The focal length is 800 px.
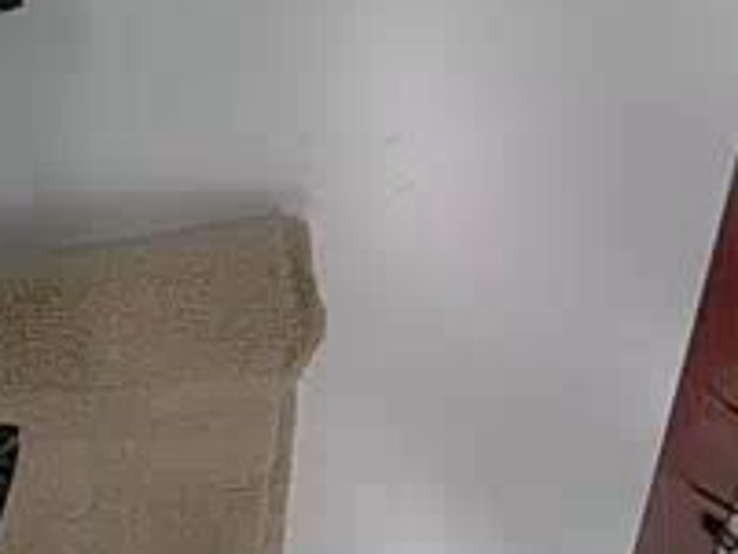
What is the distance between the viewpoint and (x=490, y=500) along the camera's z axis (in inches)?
21.81

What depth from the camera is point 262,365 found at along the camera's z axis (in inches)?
12.16

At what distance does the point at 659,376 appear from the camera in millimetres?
625

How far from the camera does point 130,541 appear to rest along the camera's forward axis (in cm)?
33.6

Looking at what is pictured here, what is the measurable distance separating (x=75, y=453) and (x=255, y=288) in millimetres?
90

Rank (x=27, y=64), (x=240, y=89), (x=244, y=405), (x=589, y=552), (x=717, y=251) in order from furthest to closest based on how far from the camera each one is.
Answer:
(x=717, y=251) > (x=589, y=552) > (x=244, y=405) > (x=240, y=89) > (x=27, y=64)

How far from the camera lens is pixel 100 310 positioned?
0.268m

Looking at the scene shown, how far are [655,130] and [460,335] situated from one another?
0.536 ft

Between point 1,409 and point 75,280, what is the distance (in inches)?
1.91

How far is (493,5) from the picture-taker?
1.087 feet

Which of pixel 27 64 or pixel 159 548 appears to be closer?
pixel 27 64

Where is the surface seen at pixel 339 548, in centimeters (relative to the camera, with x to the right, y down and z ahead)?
(-1.7, 15.6, 47.0)

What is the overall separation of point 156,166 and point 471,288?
0.656 feet

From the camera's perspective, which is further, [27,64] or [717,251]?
[717,251]

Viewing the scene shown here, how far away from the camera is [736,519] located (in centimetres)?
400.9

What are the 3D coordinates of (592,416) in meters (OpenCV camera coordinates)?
(0.161, 0.100, 0.587)

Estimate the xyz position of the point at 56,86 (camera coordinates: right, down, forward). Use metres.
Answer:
(-0.097, -0.059, 0.239)

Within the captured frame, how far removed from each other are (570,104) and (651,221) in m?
0.140

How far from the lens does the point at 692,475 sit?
3.347 metres

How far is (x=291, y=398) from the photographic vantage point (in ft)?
1.118

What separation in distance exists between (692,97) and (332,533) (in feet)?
1.062

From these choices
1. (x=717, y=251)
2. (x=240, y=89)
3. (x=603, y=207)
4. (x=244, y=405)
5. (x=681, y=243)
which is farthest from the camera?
(x=717, y=251)

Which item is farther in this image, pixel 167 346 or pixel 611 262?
pixel 611 262
